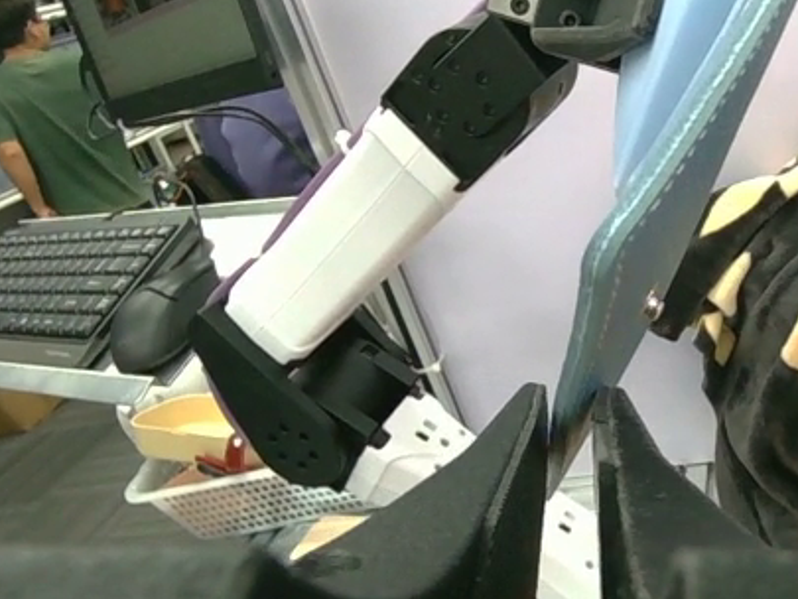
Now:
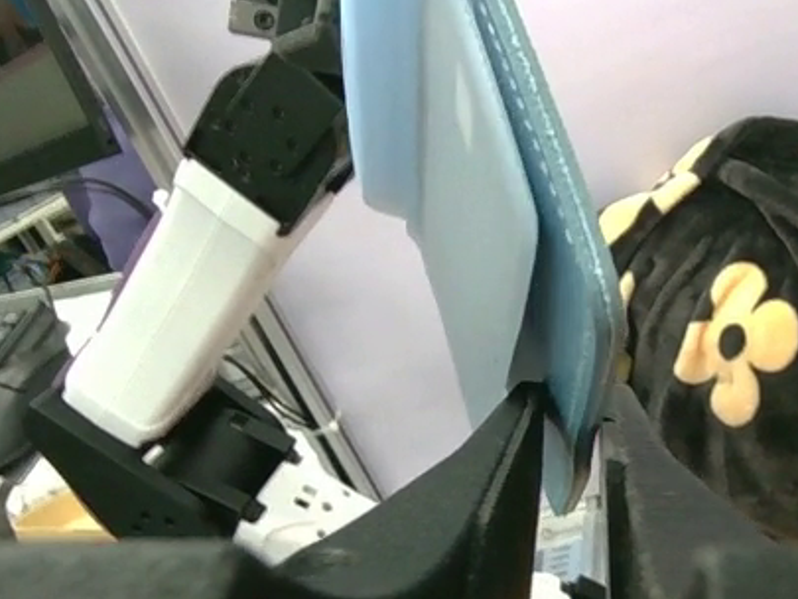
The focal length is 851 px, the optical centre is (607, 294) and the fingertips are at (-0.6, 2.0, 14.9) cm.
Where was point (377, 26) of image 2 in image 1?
[687, 51]
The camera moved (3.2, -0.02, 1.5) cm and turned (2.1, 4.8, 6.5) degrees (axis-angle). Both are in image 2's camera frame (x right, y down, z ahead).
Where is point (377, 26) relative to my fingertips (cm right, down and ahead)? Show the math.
Same point in image 1: (687, 51)
Lens distortion: small
With the camera's turn undone = (687, 51) rotated by (-2.1, -4.8, -6.5) degrees = (589, 82)
Disparity in x = 589 - 377 = 212 px
Pixels from centre = 589 - 607 = -18 px
Depth = (focal length * move right - pixels from centre * move ahead) / disparity = (851 * 3.2 - (-18) * 1.5) / 212 = (2723.2 - (-27)) / 212 = 2750.2 / 212 = 13.0 cm
Right of the camera = (x - centre x) * depth / focal length = (377 - 607) * 13.0 / 851 = -3.5 cm
Down from the camera = (y - centre y) * depth / focal length = (26 - 294) * 13.0 / 851 = -4.1 cm
From the fingertips = (right, down, depth) - fingertips = (-3.5, -4.1, 13.0) - (-0.6, 2.0, 14.9) = (-2.9, -6.1, -1.9) cm
Is that point where the fingertips would close? no
